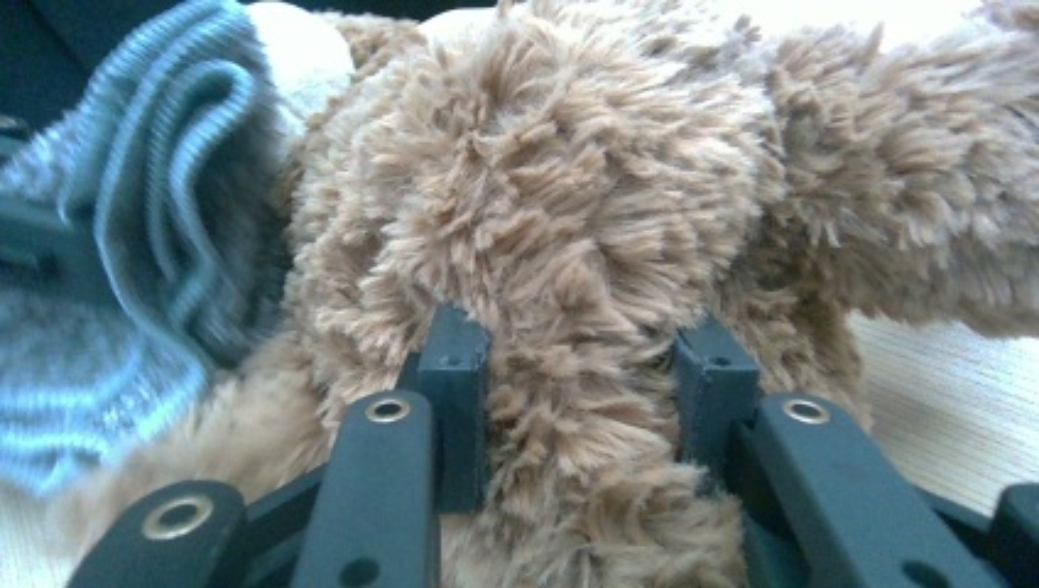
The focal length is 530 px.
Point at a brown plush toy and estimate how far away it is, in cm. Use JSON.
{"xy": [608, 170], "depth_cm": 8.4}
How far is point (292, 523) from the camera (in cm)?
6.3
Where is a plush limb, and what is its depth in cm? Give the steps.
Location: (902, 221)
Edges: (900, 47), (900, 317)
Apparent span = 317 - 47 = 270 px
Actual span ~ 4.9 cm
Distance = focal length * actual span / apparent span = 530 * 4.9 / 270 = 9.6 cm
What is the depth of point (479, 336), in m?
0.080
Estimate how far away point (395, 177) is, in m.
0.093
